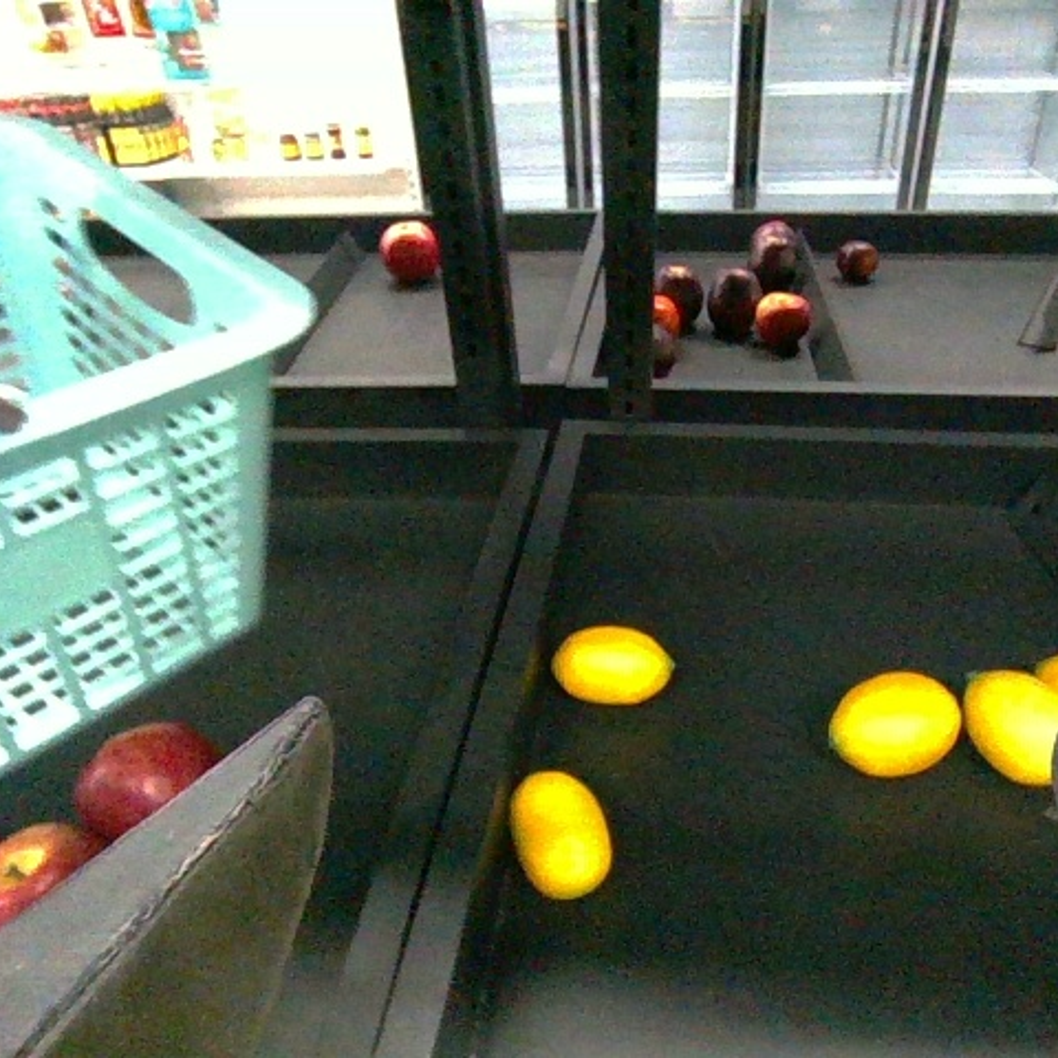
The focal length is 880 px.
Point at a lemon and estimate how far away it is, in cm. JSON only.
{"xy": [895, 726], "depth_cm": 57.3}
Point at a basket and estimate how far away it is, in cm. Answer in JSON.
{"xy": [87, 541], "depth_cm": 34.6}
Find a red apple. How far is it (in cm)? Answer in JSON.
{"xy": [146, 765], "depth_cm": 45.9}
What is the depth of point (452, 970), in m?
0.427
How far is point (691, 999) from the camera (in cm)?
46.6
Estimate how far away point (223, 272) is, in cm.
34.4
